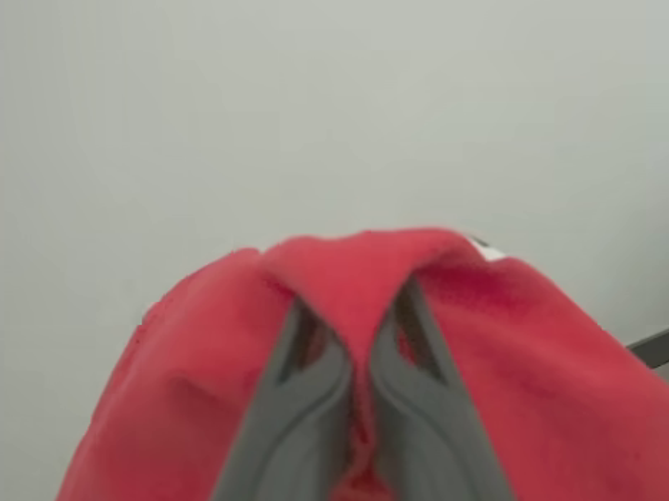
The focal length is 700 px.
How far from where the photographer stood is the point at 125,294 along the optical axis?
56.6cm

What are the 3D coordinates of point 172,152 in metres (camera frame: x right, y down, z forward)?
(-0.124, -0.076, 0.533)

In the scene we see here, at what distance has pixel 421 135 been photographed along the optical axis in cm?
59.6

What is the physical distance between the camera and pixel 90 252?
1.782 ft

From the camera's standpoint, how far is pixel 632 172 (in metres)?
0.690

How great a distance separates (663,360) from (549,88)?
39.9cm

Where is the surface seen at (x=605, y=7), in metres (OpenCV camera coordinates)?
(0.247, -0.222, 0.604)

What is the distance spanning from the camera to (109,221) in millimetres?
539

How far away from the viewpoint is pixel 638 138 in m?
0.675

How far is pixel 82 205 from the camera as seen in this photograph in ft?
1.730

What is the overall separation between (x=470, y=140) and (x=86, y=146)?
322 millimetres

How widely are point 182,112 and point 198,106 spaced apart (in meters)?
0.013

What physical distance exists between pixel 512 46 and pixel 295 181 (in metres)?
0.224

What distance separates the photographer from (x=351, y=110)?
22.34 inches

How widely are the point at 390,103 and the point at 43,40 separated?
267 mm

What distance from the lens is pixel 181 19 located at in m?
0.498

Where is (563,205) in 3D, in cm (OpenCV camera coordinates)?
(23.0, -4.6, 67.7)
